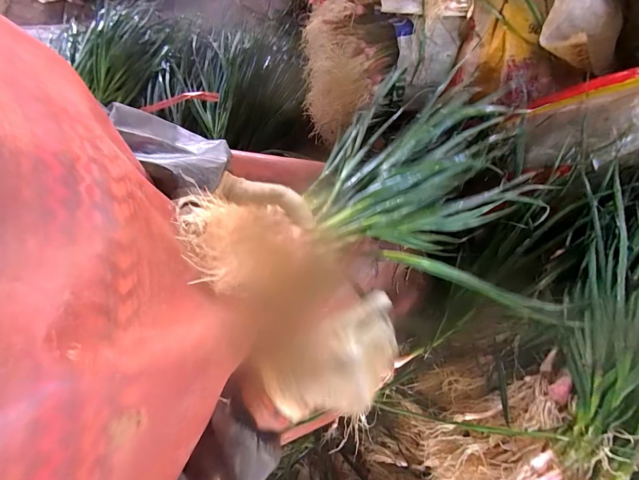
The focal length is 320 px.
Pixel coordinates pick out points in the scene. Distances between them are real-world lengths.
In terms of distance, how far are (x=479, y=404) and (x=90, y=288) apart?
405 millimetres

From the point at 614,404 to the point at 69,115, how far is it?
507 millimetres

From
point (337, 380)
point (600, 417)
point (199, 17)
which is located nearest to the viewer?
point (337, 380)

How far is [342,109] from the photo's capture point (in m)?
0.56

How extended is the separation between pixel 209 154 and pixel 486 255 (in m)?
0.39

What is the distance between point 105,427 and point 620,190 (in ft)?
1.98

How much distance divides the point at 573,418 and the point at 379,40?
59.4cm

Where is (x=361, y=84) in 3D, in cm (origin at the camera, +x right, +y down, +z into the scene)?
(7.2, -26.7, 55.3)

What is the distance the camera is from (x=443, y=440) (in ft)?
1.27

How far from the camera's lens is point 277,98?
2.372 ft

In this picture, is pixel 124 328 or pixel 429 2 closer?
pixel 124 328

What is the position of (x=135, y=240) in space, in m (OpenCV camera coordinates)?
(-0.113, 0.000, 0.199)

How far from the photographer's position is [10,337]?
12.7cm

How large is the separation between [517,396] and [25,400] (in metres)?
0.43

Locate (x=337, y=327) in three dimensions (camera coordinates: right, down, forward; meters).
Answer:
(0.016, 0.077, 0.288)

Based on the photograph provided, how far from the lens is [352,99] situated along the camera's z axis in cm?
56.5

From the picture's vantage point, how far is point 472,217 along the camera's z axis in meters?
0.45

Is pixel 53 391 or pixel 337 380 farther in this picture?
pixel 337 380

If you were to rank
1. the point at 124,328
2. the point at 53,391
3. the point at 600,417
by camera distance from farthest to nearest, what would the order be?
the point at 600,417
the point at 124,328
the point at 53,391

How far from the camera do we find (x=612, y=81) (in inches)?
19.33

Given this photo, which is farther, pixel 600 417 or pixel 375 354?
pixel 600 417

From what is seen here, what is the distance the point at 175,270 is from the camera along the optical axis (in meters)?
0.24

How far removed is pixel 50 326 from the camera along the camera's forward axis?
0.14m
